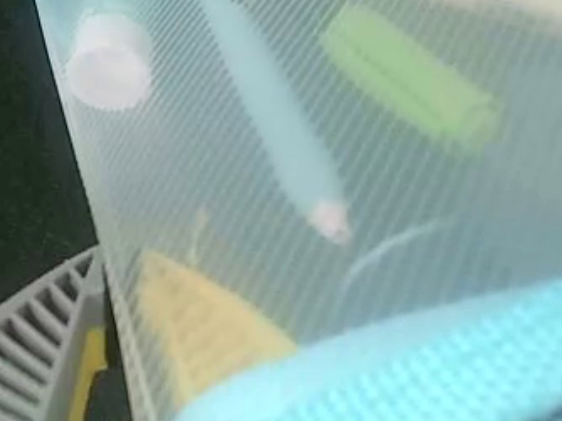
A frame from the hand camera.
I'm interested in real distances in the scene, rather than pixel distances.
Now find how far pixel (37, 142) is from pixel (26, 218).
Answer:
Around 3 cm, point to point.
What's the range from the camera to pixel (546, 401)?
Answer:
9 cm.
Which is nearer in depth, pixel (37, 142) or pixel (483, 359)?
Answer:
Pixel (483, 359) is the nearer one.
